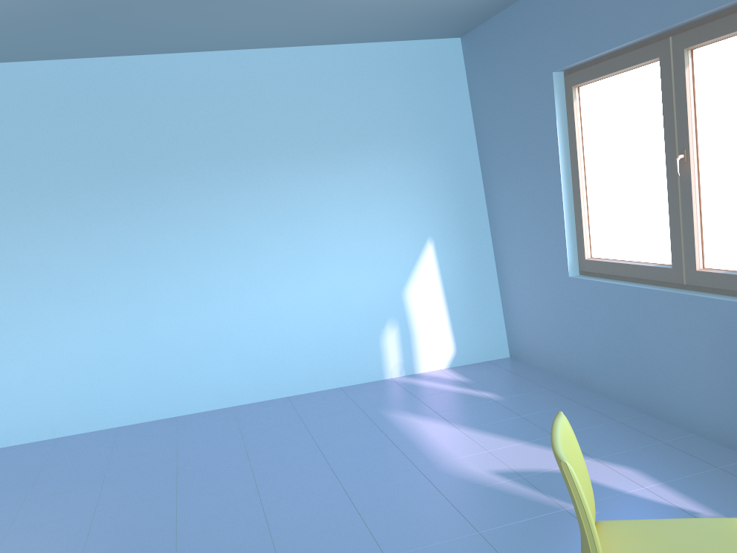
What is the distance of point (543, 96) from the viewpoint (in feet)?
13.6

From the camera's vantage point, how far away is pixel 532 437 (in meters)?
3.50

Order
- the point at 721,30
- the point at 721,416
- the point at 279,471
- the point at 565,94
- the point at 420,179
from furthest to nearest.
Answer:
the point at 420,179 → the point at 565,94 → the point at 279,471 → the point at 721,416 → the point at 721,30

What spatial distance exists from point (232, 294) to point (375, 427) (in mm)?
1428

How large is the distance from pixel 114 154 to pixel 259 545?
9.50 feet

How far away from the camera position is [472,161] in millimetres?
5133

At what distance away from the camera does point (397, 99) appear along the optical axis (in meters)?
5.00

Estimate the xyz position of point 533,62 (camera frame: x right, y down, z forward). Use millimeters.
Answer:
(1051, -1369, 4215)

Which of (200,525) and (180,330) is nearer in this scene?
(200,525)

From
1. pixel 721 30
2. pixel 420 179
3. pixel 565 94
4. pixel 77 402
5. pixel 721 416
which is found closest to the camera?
pixel 721 30

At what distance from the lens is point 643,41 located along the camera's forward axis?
3.35 m

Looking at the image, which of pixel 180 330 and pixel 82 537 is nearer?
pixel 82 537

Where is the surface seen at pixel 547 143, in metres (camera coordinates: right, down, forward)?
(1.14, -0.84, 4.19)

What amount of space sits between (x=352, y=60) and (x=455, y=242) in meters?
1.57

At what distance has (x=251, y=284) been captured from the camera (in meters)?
4.65

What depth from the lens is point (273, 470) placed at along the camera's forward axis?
346cm

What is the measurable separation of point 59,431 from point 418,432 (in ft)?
8.12

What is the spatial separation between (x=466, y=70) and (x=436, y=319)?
76.7 inches

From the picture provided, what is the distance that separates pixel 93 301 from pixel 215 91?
1673 mm

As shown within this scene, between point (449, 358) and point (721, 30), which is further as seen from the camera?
point (449, 358)

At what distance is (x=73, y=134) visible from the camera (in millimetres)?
4393

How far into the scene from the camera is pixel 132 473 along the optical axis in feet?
11.9

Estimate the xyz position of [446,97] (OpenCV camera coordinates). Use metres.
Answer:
(0.60, -1.38, 5.10)
